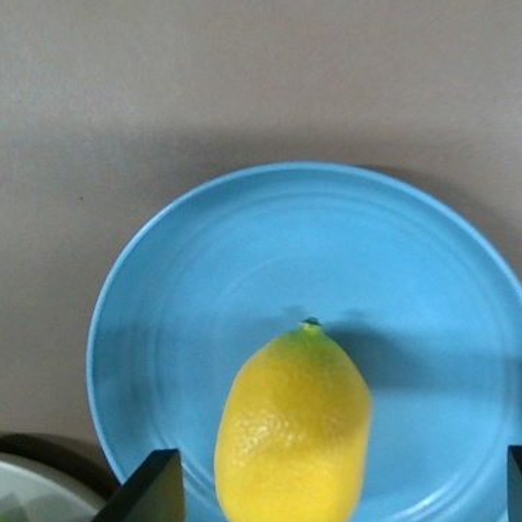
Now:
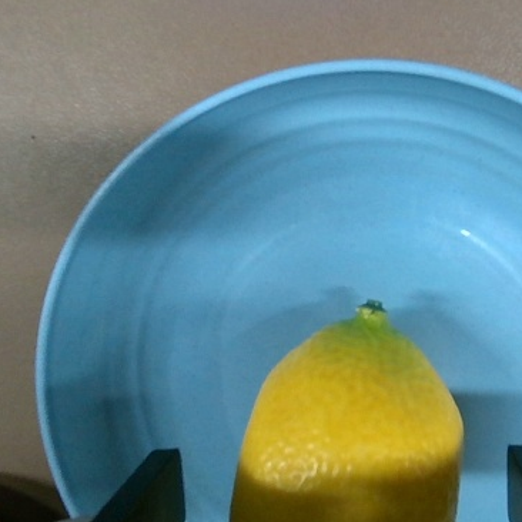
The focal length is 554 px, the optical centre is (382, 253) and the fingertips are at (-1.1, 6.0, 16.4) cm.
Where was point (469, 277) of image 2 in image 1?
[384, 299]
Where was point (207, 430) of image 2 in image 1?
[202, 402]
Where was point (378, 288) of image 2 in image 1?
[321, 307]
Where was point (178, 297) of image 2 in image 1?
[183, 312]
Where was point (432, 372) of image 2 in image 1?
[349, 365]
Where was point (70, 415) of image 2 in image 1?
[109, 395]
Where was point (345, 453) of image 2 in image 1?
[284, 415]
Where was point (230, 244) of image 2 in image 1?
[219, 275]
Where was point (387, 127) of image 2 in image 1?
[326, 198]
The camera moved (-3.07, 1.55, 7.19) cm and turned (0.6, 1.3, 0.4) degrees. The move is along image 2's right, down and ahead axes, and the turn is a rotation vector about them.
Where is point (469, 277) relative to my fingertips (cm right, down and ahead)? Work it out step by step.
Same point in image 1: (384, 299)
Lens distortion: small
Without the rotation = (384, 299) rotated by (-0.6, -1.3, -0.4) degrees = (372, 305)
Shift in x = 372 - 469 = -97 px
Pixels from centre = 372 - 382 = -10 px
Depth = (focal length * move right - pixels from centre * move ahead) / shift = (554 * (-3.07) - (-10) * 7.19) / (-97) = (-1700.78 - (-71.9)) / (-97) = -1628.88 / (-97) = 16.8 cm
Right of the camera = (x - centre x) * depth / focal length = (469 - 382) * 16.8 / 554 = 2.6 cm
Down from the camera = (y - centre y) * depth / focal length = (277 - 253) * 16.8 / 554 = 0.7 cm
From the fingertips = (right, down, depth) - fingertips = (2.6, 0.7, 16.8) - (-1.1, 6.0, 16.4) = (3.7, -5.3, 0.4) cm
Between the fingers? no
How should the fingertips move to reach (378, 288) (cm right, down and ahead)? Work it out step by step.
Same point in image 1: (321, 307)
Lens distortion: small
Without the rotation = (321, 307) rotated by (-0.6, -1.3, -0.4) degrees = (309, 313)
Shift in x = 309 - 378 = -69 px
Pixels from centre = 309 - 382 = -73 px
Depth = (focal length * move right - pixels from centre * move ahead) / shift = (554 * (-3.07) - (-73) * 7.19) / (-69) = (-1700.78 - (-524.87)) / (-69) = -1175.91 / (-69) = 17.0 cm
Right of the camera = (x - centre x) * depth / focal length = (378 - 382) * 17.0 / 554 = -0.1 cm
Down from the camera = (y - centre y) * depth / focal length = (288 - 253) * 17.0 / 554 = 1.1 cm
From the fingertips = (right, down, depth) - fingertips = (-0.1, 1.1, 17.0) - (-1.1, 6.0, 16.4) = (1.0, -4.9, 0.6) cm
Between the fingers? no
